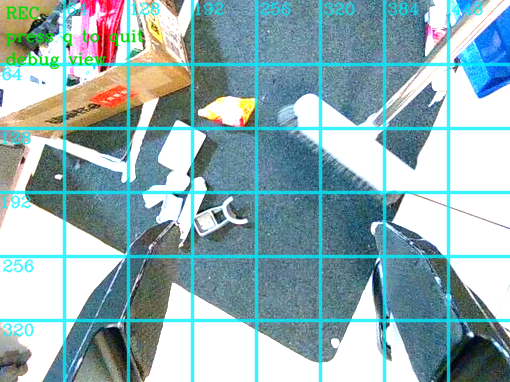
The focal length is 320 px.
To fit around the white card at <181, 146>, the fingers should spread 0.077 metres.
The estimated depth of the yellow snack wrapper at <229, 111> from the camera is 0.710 metres.
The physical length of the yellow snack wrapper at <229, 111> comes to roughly 0.119 metres.
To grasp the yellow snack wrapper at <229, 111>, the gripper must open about 0.064 metres.
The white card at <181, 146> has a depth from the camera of 0.720 metres.
